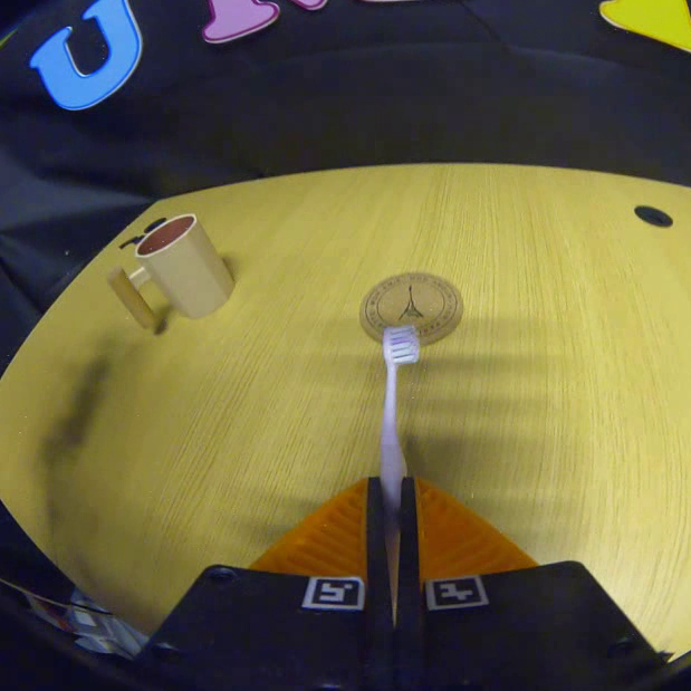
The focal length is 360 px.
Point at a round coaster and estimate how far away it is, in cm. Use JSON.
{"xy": [412, 298], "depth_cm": 32.8}
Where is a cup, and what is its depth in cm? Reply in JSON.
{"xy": [179, 261], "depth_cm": 30.7}
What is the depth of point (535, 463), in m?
0.205
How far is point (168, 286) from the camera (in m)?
0.324
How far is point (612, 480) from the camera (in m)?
0.182
